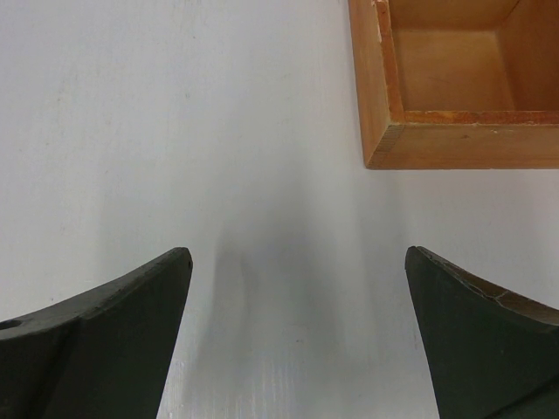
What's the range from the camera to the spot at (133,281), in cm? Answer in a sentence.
The spot at (133,281) is at a depth of 10.6cm.
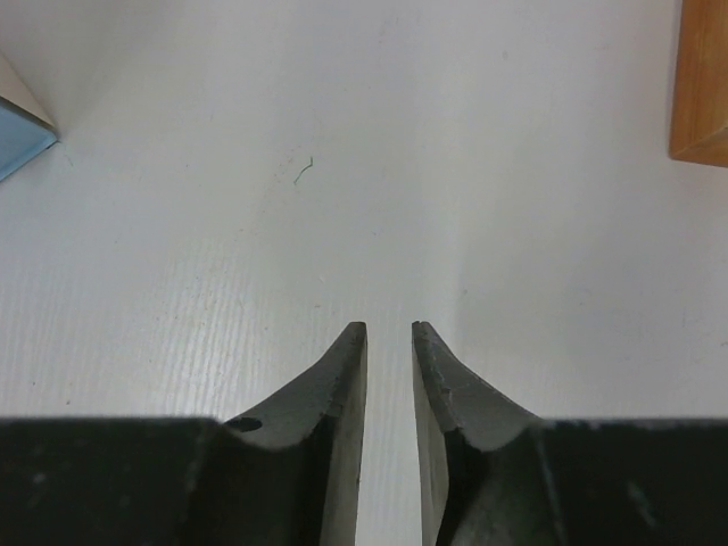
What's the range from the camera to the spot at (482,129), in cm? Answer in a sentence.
The spot at (482,129) is at a depth of 25.5cm.
